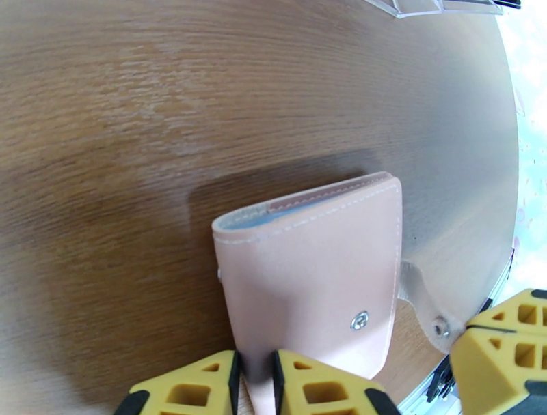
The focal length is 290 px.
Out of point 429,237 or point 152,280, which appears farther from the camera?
point 429,237

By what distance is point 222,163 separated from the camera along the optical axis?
3.22 inches

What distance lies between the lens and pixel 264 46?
0.08 meters

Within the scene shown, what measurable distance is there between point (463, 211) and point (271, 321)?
0.18m

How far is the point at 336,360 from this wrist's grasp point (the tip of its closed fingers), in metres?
0.03

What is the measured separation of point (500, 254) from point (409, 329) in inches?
9.85

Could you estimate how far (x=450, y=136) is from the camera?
148 millimetres

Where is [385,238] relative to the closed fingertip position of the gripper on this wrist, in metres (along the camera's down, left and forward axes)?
(-0.040, -0.043, 0.008)

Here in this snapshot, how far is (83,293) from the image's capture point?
6.7 centimetres

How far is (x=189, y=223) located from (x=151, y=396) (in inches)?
1.96

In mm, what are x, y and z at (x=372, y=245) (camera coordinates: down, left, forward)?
(10, -39, 95)

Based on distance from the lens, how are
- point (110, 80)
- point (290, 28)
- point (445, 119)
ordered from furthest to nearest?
point (445, 119), point (290, 28), point (110, 80)

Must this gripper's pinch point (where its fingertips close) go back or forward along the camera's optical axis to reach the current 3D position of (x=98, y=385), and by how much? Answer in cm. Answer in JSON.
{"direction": "back", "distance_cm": 2.0}

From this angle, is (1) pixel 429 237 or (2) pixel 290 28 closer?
(2) pixel 290 28

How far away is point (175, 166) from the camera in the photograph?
0.07 metres

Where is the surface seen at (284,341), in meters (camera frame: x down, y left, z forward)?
(0.040, -0.007, 0.085)

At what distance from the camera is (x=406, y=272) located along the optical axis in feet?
0.37

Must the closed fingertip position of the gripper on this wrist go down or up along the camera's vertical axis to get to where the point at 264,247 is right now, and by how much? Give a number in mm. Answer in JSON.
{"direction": "up", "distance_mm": 40}

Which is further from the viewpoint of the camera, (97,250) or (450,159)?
(450,159)

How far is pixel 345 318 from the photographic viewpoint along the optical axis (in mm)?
96

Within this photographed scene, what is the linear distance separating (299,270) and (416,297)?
65 mm

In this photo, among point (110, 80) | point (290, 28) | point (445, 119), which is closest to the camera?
point (110, 80)

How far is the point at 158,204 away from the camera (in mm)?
75

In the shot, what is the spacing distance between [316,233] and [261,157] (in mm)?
28

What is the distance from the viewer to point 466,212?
17.5 cm

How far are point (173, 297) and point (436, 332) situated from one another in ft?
0.35

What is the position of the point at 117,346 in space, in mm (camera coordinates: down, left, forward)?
(40, 44, 73)
